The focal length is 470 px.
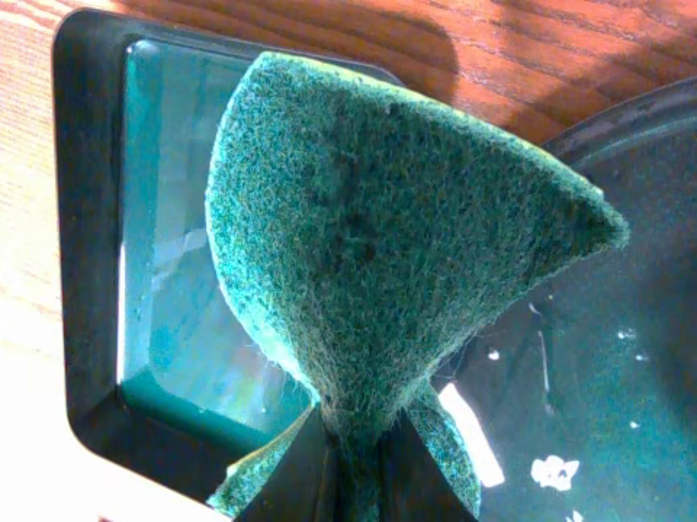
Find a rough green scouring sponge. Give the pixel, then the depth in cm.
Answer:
[384,248], 7.8 cm

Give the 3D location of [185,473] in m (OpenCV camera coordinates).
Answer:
(-0.107, 0.140, 0.310)

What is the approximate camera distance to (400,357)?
7.9 cm

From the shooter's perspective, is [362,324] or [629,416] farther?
[629,416]

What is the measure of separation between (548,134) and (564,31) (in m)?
0.043

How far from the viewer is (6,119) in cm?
30.9

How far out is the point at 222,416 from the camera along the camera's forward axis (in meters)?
0.321

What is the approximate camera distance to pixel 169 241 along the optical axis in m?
0.292

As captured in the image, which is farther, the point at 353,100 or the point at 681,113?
the point at 681,113

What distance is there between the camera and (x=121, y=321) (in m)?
0.317

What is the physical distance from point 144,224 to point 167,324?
0.068 metres

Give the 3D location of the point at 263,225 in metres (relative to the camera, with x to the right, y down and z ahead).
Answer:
(-0.015, -0.006, 0.082)

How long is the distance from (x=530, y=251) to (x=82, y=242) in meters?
0.270

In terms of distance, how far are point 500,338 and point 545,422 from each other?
0.053 meters

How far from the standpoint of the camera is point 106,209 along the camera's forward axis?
0.283m

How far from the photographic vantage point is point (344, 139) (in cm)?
7.8

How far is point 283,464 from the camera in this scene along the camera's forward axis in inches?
2.67

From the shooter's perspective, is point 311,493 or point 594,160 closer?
point 311,493
